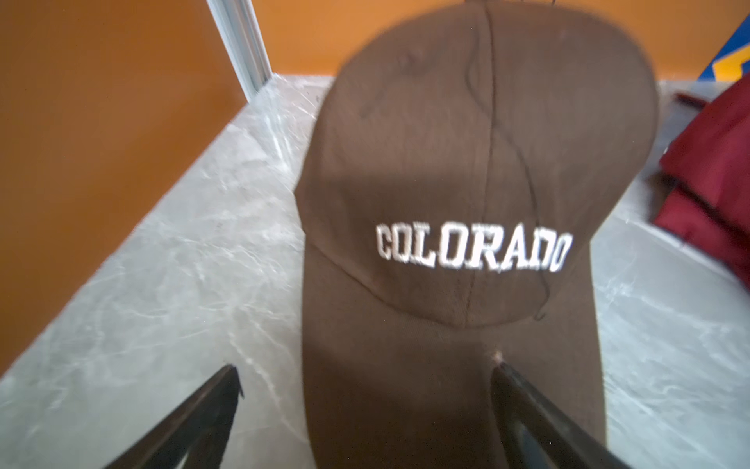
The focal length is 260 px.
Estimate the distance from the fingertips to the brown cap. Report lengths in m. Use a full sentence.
The Euclidean distance from the gripper fingertips to the brown cap is 0.087 m.

